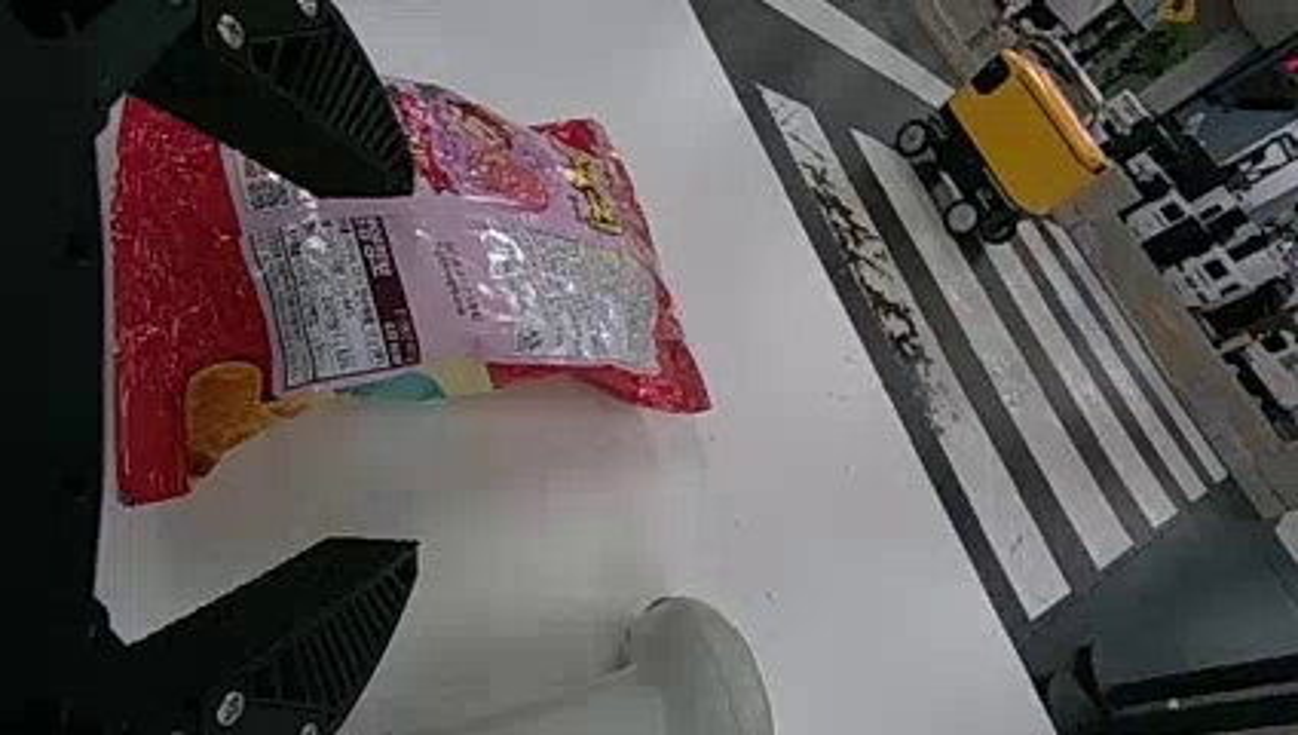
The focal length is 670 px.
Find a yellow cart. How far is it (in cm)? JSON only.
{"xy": [1008, 154], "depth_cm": 327.9}
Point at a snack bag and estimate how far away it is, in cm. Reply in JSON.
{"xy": [469, 286], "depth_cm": 22.8}
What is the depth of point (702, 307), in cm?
42.7
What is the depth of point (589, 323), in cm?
26.6
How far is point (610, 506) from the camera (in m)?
0.301
